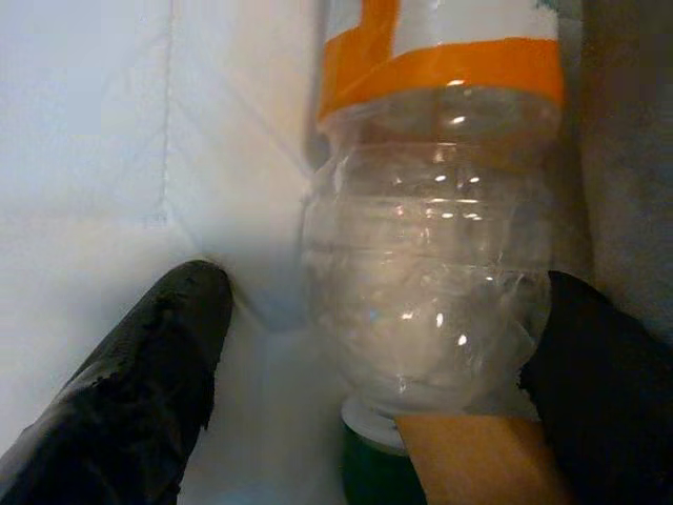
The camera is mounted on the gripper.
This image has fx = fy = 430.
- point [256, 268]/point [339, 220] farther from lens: point [256, 268]
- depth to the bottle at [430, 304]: 7.4 centimetres
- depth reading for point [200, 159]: 9.3 centimetres
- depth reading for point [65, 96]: 8.4 centimetres
